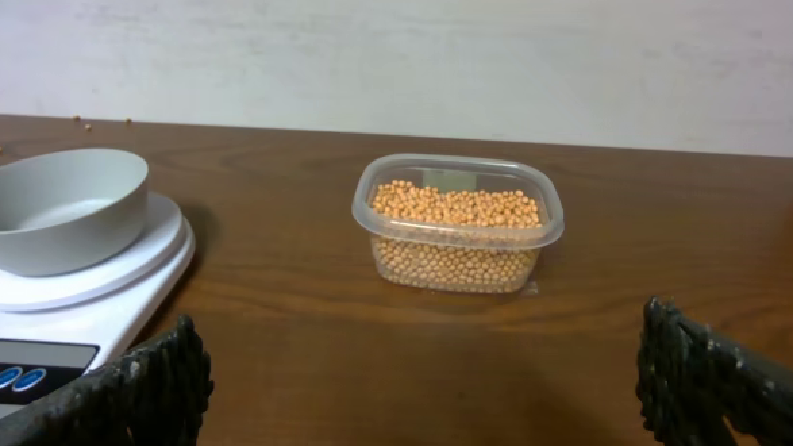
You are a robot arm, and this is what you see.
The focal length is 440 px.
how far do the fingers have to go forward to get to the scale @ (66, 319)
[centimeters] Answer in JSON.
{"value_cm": 15.2}
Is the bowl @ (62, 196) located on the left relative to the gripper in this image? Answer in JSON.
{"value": true}
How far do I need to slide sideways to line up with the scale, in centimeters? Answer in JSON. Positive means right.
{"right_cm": -22.6}
